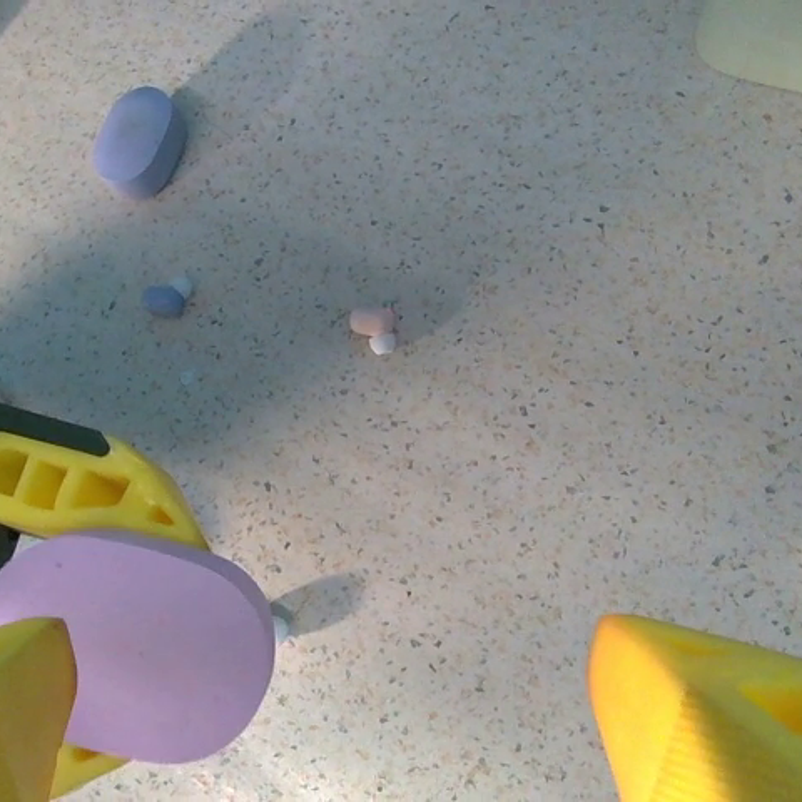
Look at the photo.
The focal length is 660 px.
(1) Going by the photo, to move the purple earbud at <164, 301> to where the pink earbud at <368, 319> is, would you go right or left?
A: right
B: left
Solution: A
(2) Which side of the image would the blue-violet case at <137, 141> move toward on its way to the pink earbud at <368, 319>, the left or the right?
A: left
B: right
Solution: B
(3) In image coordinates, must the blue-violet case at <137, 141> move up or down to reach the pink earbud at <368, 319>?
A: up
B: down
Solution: B
